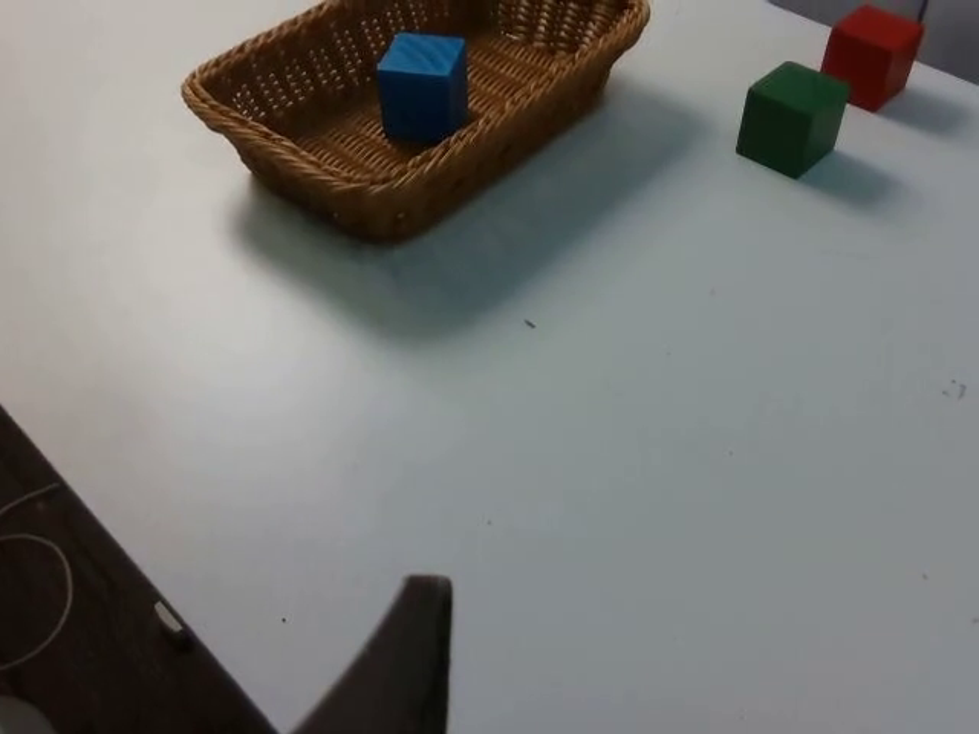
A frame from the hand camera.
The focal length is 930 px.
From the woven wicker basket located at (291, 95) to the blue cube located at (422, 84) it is 10.9 centimetres.
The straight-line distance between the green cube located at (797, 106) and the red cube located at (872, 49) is 10.8 centimetres.
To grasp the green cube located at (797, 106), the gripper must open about 6.8 centimetres.
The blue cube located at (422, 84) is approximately 6.0 centimetres in width.
